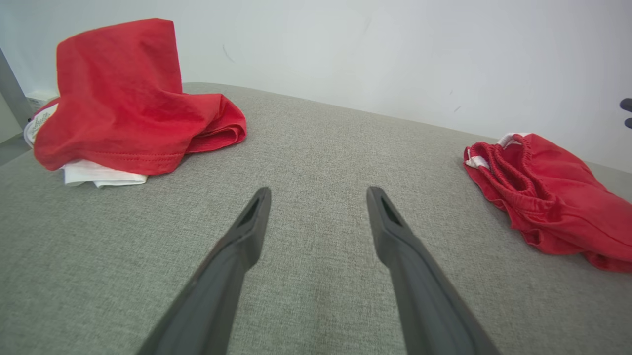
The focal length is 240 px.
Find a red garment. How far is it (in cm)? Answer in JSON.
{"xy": [128, 124], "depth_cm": 19.1}
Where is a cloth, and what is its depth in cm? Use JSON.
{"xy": [82, 170], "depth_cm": 18.2}
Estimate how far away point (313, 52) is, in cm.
50.8
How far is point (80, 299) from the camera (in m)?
0.128
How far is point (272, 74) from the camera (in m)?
0.544
